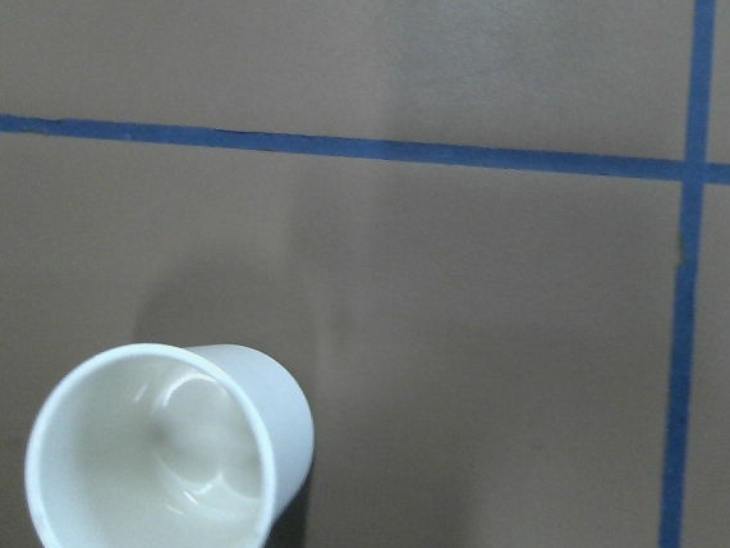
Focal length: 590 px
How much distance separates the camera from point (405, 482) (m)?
about 0.289 m
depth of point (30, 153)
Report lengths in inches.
about 12.8 in
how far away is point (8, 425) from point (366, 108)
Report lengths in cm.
about 25.3 cm
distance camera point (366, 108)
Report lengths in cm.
about 30.3 cm
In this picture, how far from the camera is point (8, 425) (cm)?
about 31.8 cm
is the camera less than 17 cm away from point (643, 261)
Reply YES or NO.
NO
